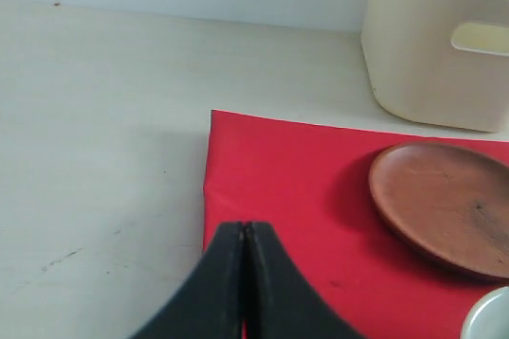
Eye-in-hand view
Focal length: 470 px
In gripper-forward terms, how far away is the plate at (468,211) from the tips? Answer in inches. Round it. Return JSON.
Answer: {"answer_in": 9}
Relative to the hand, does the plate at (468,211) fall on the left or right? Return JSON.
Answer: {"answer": "right"}
